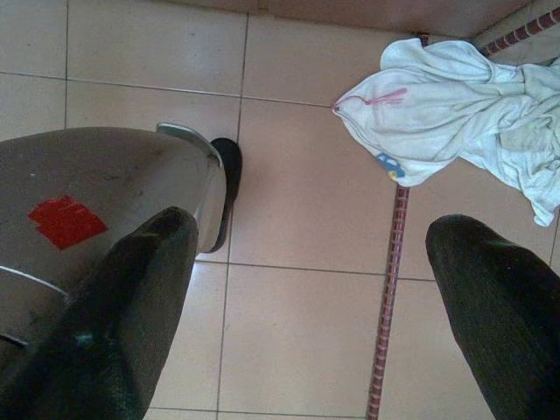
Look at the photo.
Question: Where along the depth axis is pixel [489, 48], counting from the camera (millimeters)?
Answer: 559 millimetres

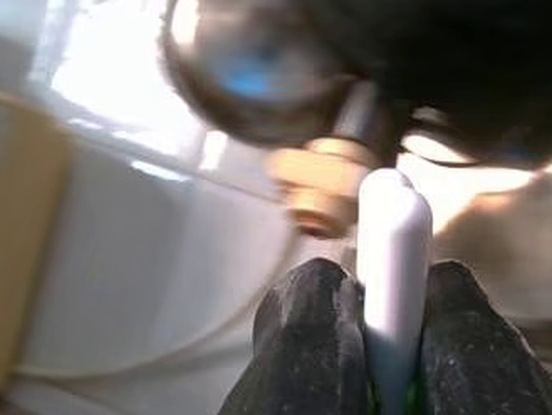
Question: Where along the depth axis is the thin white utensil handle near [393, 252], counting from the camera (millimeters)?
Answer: 75 millimetres

